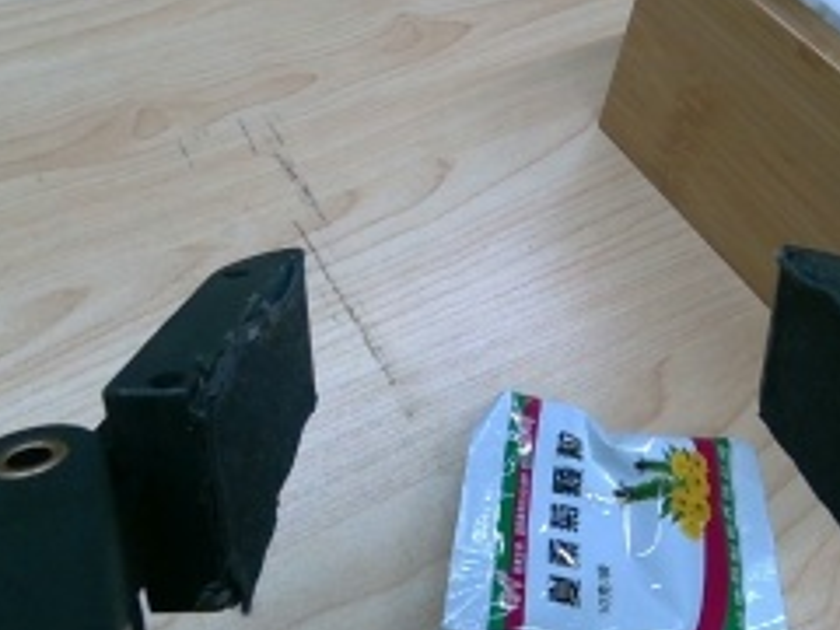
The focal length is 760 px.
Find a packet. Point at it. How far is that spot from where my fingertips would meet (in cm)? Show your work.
Where the fingertips would meet: pixel (523, 289), depth ≈ 10.8 cm
Packet: pixel (610, 600), depth ≈ 16.4 cm
Ahead = object depth - fingertip depth = 16.4 - 10.8 = 5.6 cm
Right of the fingertips ≈ 2.1 cm
Down from the fingertips ≈ 6.5 cm
Total distance = √(ahead² + right² + down²) = √(5.6² + 2.1² + 6.5²) = 8.8 cm
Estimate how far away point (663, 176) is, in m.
0.251
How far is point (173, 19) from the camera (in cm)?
27.8
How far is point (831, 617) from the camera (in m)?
0.182
